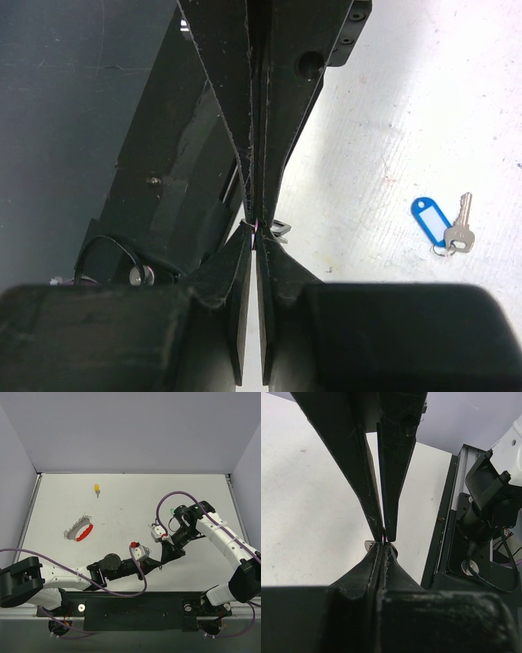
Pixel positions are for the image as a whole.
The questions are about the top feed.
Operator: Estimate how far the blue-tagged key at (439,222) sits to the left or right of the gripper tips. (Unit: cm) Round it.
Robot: Right 16 centimetres
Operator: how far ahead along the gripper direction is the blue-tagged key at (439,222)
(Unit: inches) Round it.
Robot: 3 inches
